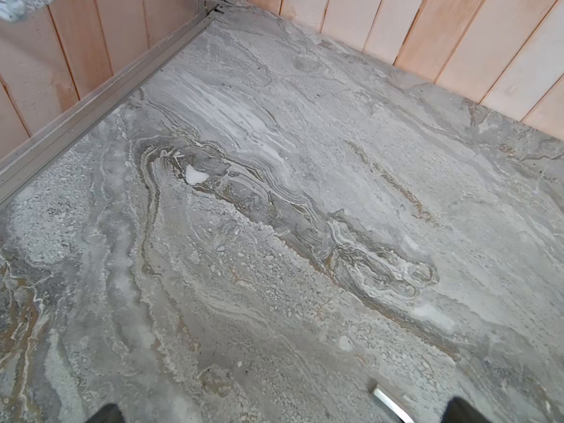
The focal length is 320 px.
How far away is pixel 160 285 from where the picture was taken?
232 millimetres

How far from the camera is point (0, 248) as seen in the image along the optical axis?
0.23 meters

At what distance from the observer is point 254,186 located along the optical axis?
11.76 inches

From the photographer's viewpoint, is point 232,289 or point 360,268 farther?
point 360,268

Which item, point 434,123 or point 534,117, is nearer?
point 434,123

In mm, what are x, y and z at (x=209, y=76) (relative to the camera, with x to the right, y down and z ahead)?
(-82, -140, 376)

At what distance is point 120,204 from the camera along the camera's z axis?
10.35 inches

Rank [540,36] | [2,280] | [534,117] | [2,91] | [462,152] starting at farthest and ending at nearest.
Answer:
[534,117] > [540,36] > [462,152] > [2,91] > [2,280]

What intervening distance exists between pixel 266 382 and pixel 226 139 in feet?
0.69

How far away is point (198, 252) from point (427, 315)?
0.19m

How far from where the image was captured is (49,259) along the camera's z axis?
0.23m

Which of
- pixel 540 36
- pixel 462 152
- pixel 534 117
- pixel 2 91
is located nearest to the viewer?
pixel 2 91

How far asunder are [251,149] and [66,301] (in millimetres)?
194

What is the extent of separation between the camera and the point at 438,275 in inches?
11.13

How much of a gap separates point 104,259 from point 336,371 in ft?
0.59

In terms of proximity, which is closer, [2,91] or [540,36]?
[2,91]

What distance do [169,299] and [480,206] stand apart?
12.45 inches

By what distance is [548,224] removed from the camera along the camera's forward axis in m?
0.35

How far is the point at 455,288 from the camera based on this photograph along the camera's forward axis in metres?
0.28

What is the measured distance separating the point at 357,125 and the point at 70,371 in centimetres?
33.5

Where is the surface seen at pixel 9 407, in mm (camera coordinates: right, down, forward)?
(-153, 103, 176)

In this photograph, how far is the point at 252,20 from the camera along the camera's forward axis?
45.9 centimetres

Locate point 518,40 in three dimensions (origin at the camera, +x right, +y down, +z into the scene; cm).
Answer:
(30.0, -20.1, 42.5)
